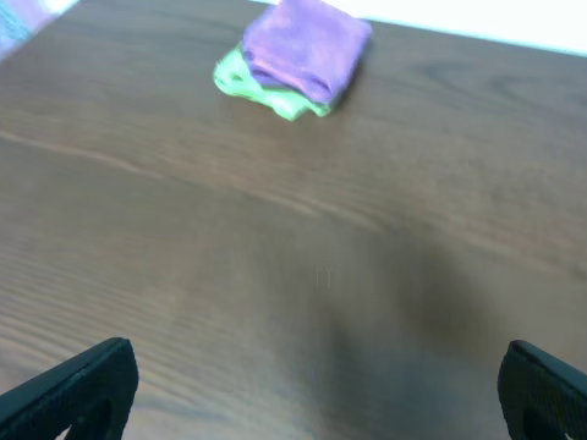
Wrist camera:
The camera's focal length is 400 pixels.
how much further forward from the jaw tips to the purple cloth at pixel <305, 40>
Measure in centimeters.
39.8 cm
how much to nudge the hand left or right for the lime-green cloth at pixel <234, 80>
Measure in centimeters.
9.0 cm left
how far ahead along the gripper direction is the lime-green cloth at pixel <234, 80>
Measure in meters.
0.396 m
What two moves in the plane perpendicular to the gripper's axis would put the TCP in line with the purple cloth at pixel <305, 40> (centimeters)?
1.1 cm left, then 5.8 cm up
